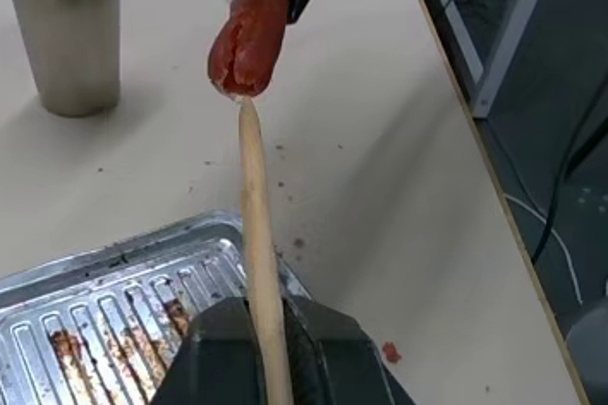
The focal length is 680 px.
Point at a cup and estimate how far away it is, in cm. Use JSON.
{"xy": [66, 19], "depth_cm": 33.9}
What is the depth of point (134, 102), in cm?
39.7
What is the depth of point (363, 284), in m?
0.307
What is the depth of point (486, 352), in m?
0.284
